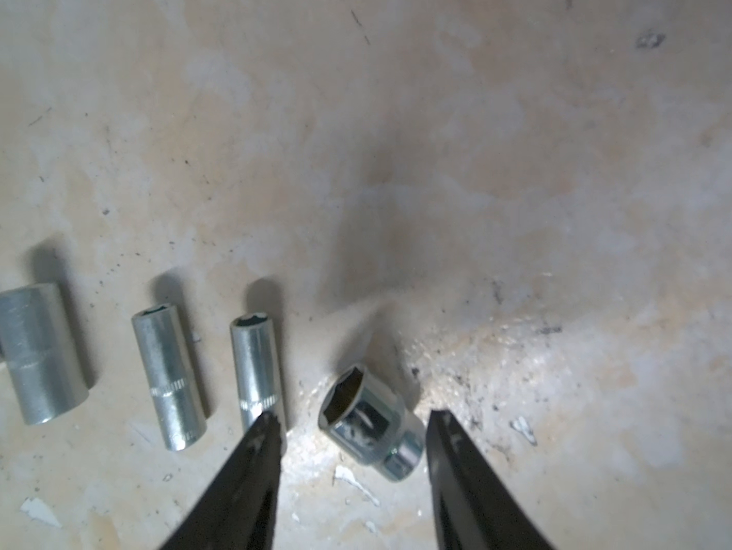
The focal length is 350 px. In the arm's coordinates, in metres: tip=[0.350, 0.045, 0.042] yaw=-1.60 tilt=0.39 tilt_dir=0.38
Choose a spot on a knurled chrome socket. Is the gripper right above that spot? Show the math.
Knurled chrome socket: at (368, 422)
Spot straight below the gripper: (350, 404)
Error right in the image ~ 0.005 m
Error up in the image ~ -0.004 m
Image right, in the arm's axes = (cos(yaw), sin(yaw)) = (cos(-1.60), sin(-1.60)) = (-0.029, -1.000)
Image up, in the arm's axes = (-sin(yaw), cos(yaw)) = (1.000, -0.029)
Move = error right * image right + error up * image up = 0.005 * (-0.029, -1.000) + (-0.004) * (1.000, -0.029) = (-0.004, -0.005) m
Target = tip + move = (0.350, 0.045) + (-0.004, -0.005) = (0.346, 0.040) m
Distance to move = sqrt((-0.004)**2 + (-0.005)**2) = 0.006 m
Lined up (within 0.02 m)? 0.006 < 0.02, so yes
